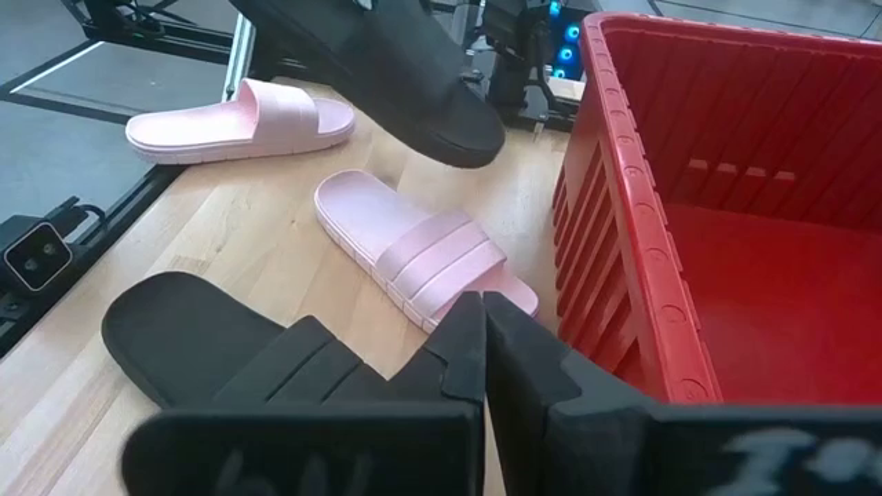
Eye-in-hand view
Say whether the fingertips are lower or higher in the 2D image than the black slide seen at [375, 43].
lower
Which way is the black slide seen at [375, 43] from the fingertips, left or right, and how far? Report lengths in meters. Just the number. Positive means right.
-0.056
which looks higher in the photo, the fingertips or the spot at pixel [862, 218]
the spot at pixel [862, 218]
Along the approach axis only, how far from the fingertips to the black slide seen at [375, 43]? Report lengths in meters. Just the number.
0.247
